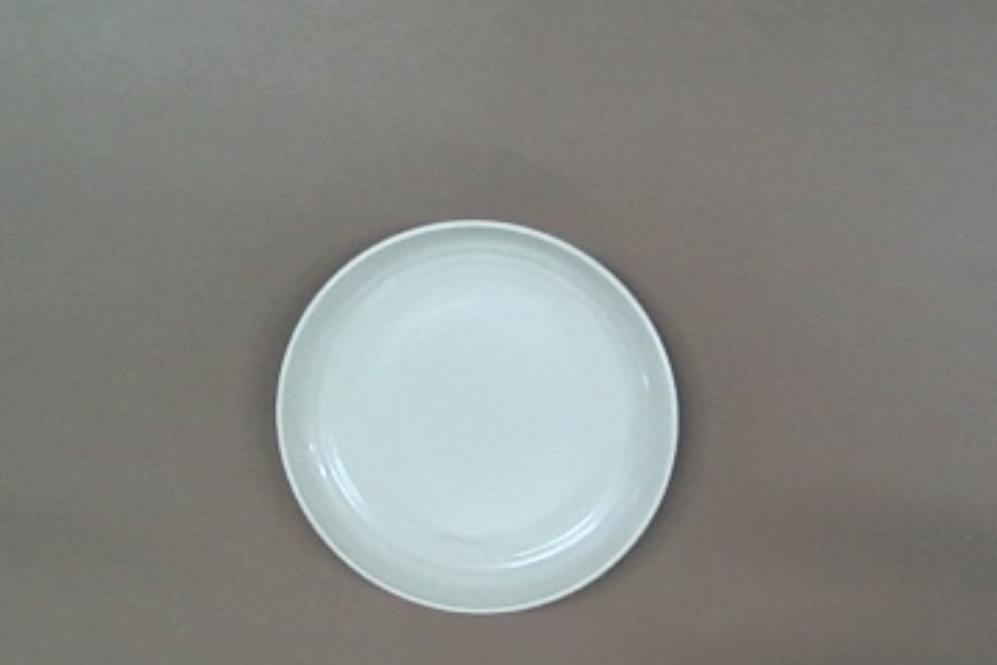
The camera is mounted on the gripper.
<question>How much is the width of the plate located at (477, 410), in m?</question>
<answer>Maybe 0.198 m.</answer>
